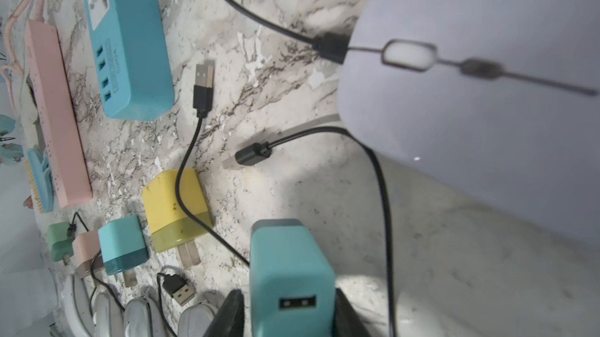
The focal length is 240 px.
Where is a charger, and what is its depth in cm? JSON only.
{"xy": [291, 272], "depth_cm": 7.3}
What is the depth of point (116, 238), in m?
0.218
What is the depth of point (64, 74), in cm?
31.7
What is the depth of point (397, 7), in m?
0.074
